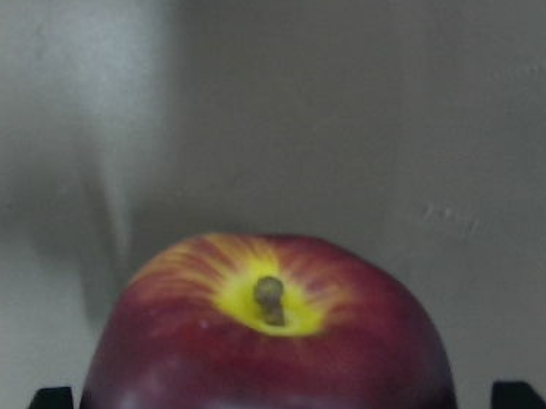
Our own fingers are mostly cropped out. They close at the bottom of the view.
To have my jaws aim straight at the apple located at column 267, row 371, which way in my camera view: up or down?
Up
